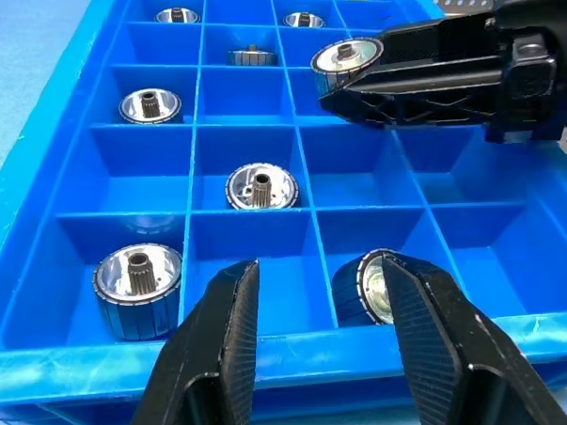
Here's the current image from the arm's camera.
[request] In this photo, does the spot at pixel [137, 42] lie less than 4 inches from the point the shot was taken from? Write 1 for yes and 0 for no.
[reply] 0
[request] does the camera sit more than 26 inches from the spot at pixel [41, 23]
Write 1 for yes and 0 for no.
[reply] 0
[request] Estimate, in the real 3D scene, the distance from the spot at pixel [137, 42] to the spot at pixel [296, 315]. In inches, please.
[reply] 8.5
[request] What is the Euclidean distance between the spot at pixel [284, 281] and the spot at pixel [89, 423]? In inches, please.
[reply] 3.6
[request] Determine whether the spot at pixel [333, 378] or the spot at pixel [299, 275] is closer to the camera.
[reply] spot at pixel [333, 378]
[request] Can you estimate how far the spot at pixel [333, 378] is from the spot at pixel [299, 275]? In inches, please.
[reply] 3.1
